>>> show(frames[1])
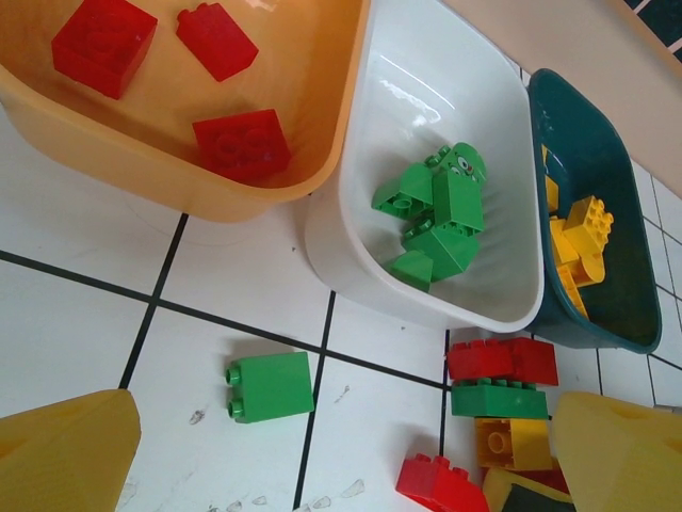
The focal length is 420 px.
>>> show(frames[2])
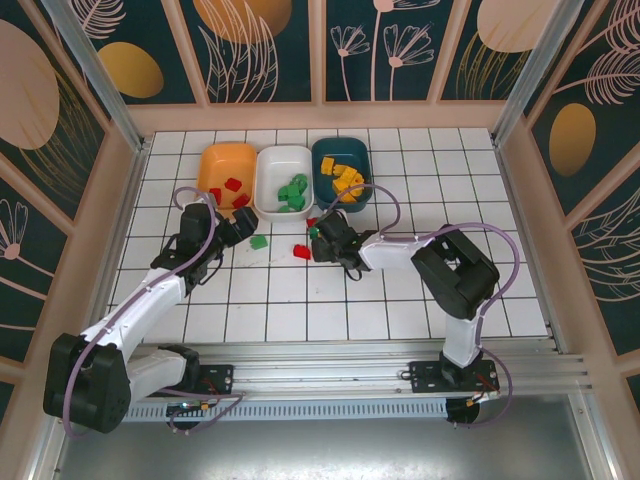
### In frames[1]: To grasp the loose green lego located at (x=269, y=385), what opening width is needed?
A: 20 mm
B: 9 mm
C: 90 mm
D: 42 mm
D

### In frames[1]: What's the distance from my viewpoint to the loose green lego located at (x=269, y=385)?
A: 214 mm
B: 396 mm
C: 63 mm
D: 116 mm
A

